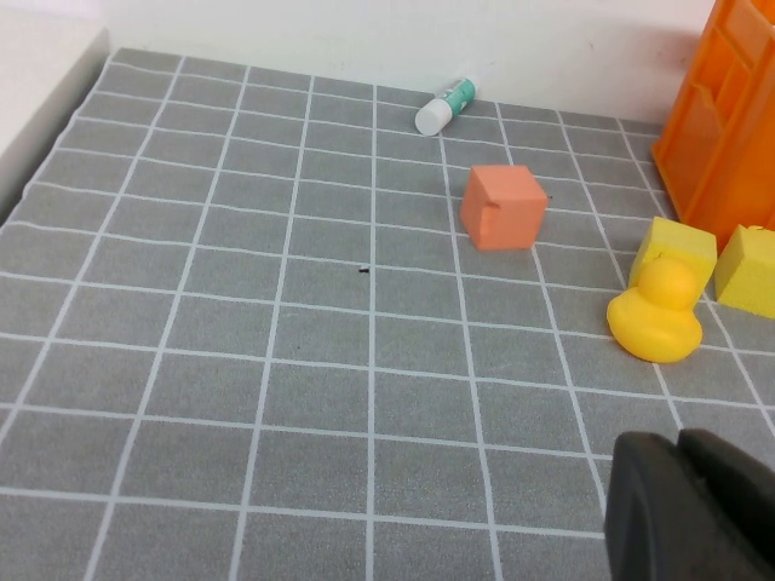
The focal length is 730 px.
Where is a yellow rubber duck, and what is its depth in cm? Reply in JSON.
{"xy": [652, 321], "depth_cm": 38.0}
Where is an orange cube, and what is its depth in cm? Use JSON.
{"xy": [504, 200], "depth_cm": 42.2}
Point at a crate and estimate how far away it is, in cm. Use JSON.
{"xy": [715, 151], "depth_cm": 44.8}
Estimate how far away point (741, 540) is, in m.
0.078
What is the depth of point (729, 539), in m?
0.078
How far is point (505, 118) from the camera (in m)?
0.583
